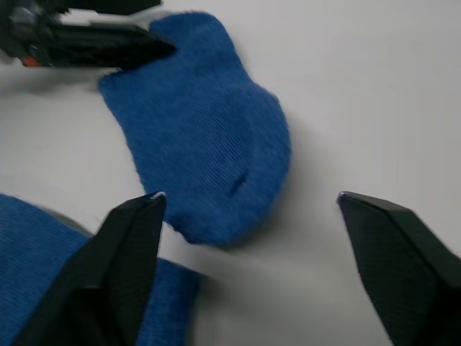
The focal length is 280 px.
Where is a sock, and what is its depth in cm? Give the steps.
Location: (205, 131)
Edges: (137, 170), (260, 87)
Size in pixels = sqrt((260 - 137)^2 + (170 - 87)^2) = 148 px
Real size ≈ 7.2 cm
Depth = focal length * real size / size in pixels = 280 * 7.2 / 148 = 13.6 cm
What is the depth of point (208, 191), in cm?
11.7
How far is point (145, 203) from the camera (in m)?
0.085
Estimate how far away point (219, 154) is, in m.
0.125
